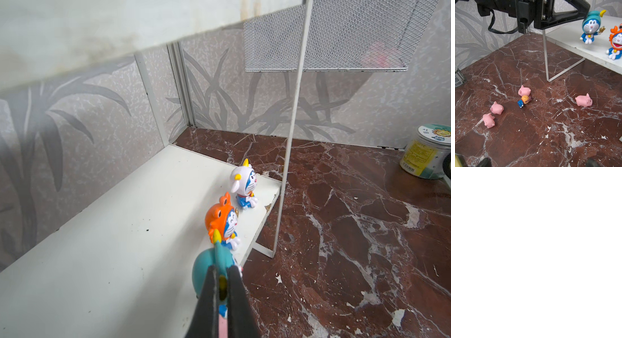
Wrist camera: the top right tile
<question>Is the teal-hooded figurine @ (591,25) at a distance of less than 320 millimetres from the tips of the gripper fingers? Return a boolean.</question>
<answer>true</answer>
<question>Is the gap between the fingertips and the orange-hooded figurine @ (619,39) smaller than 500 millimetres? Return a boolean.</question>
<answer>true</answer>
